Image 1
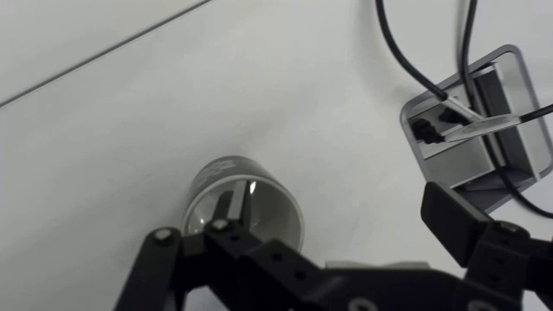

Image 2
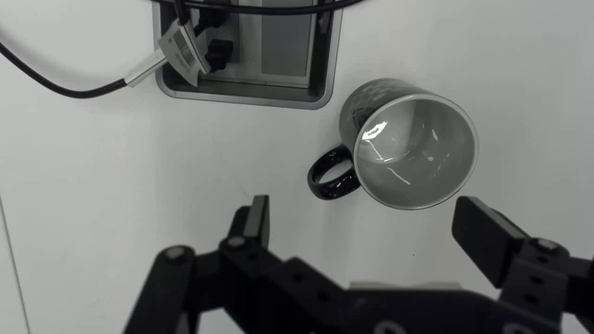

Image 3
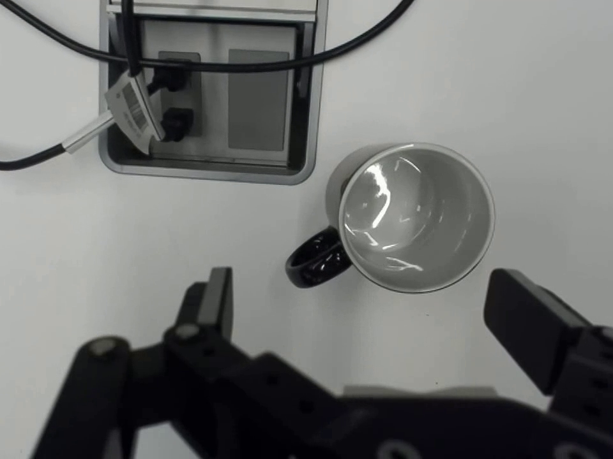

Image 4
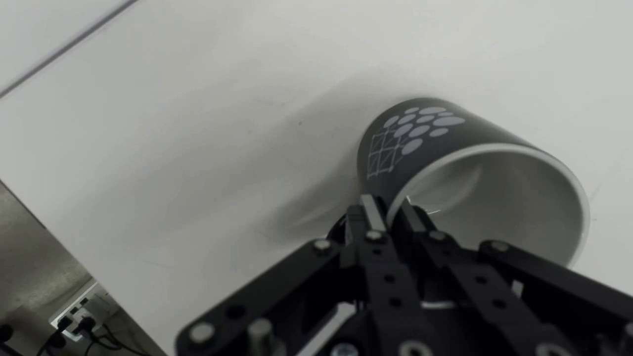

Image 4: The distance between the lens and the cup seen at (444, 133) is 6.3 inches.
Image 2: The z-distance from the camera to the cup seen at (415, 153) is 11.8 inches.
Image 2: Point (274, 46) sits 11.9 inches from the camera.
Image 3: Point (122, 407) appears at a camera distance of 3.4 inches.
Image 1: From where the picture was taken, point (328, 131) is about 13.1 inches away.
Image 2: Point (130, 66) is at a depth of 12.3 inches.
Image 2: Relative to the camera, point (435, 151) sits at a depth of 10.7 inches.
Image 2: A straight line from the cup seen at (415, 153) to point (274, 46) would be 6.2 inches long.
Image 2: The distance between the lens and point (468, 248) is 5.9 inches.
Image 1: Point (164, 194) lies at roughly 12.0 inches from the camera.
